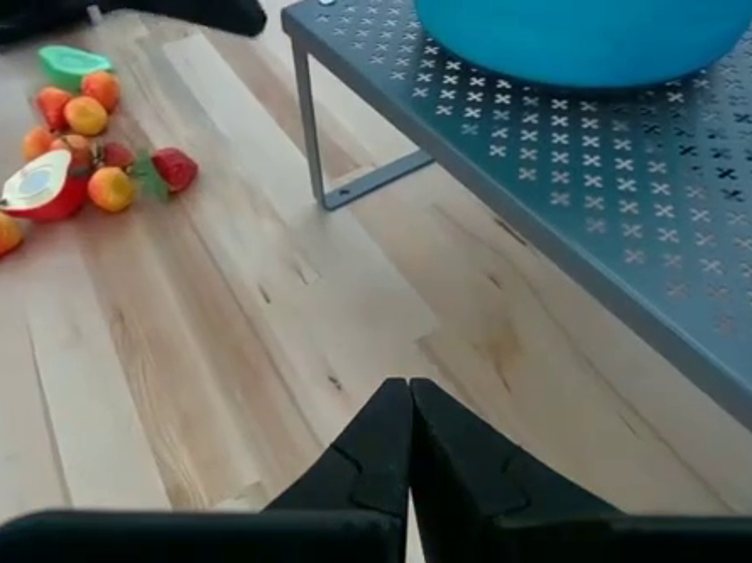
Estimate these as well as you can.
> If your gaze crosses the photo side to side and lands on the strawberry at pixel (178,169) earlier than the halved red fruit at pixel (43,196), which edge is it heading toward, right or left?
left
> Suppose the strawberry at pixel (178,169) stays put and the halved red fruit at pixel (43,196) is blown toward it. Would the halved red fruit at pixel (43,196) drift to the right in the photo?
yes
